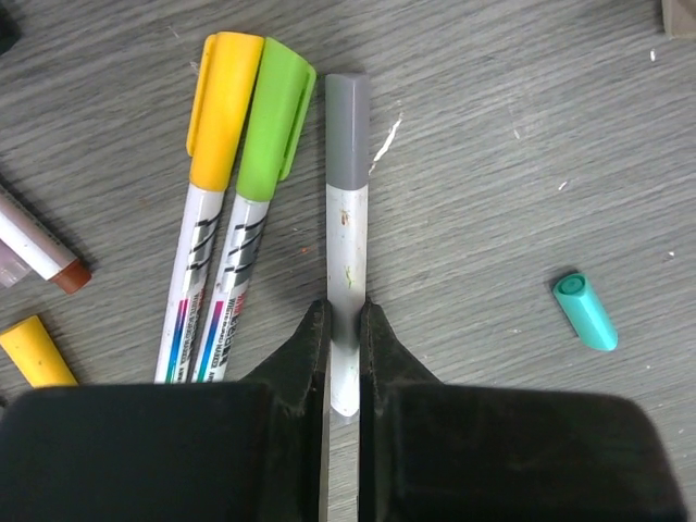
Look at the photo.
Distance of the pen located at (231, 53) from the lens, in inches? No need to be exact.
4 inches
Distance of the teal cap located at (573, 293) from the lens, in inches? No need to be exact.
6 inches
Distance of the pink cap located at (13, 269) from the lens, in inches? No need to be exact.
5 inches
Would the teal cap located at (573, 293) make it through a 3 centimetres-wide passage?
yes
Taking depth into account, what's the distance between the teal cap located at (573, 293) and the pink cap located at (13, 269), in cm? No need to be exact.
18 centimetres
